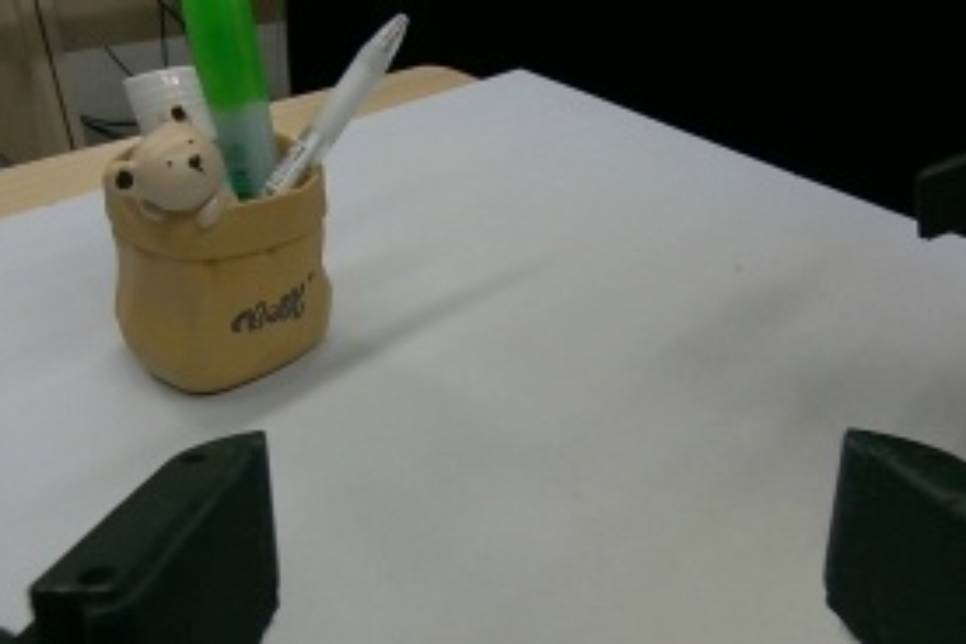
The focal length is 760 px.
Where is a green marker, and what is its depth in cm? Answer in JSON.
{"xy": [225, 78], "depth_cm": 28.0}
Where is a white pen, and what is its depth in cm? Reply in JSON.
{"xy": [341, 92], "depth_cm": 28.1}
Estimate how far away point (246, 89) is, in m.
0.28
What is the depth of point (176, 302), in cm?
27.3
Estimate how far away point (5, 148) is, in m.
1.78
